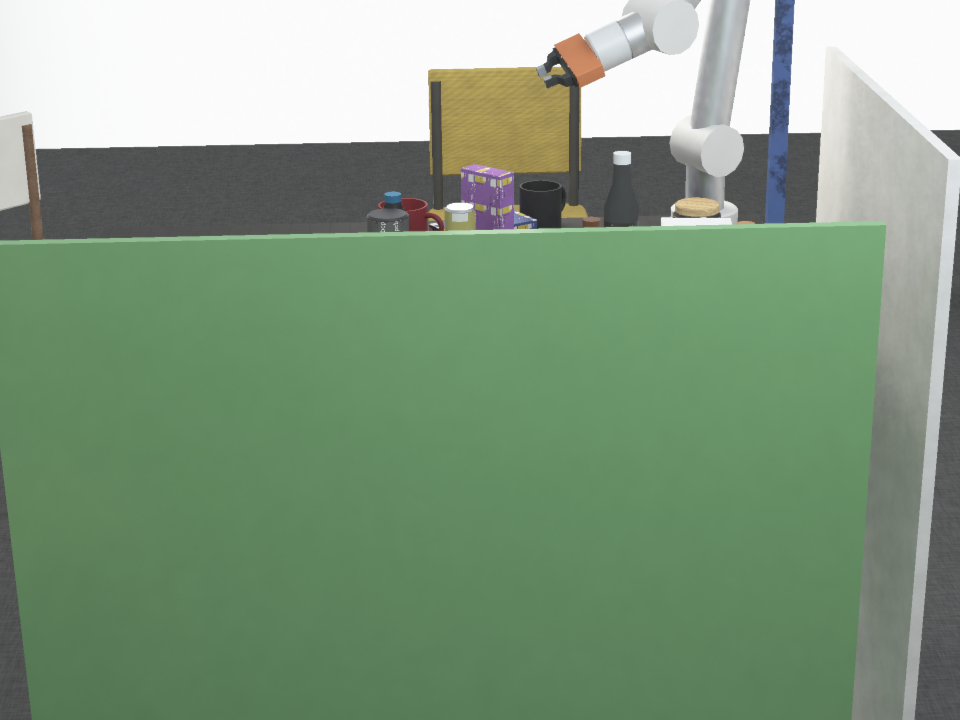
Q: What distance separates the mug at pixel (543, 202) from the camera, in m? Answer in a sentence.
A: It's roughly 3.41 m from the lens.
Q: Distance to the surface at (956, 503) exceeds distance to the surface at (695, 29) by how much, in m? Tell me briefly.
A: 1.12 m farther.
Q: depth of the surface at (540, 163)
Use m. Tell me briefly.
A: About 5.04 m.
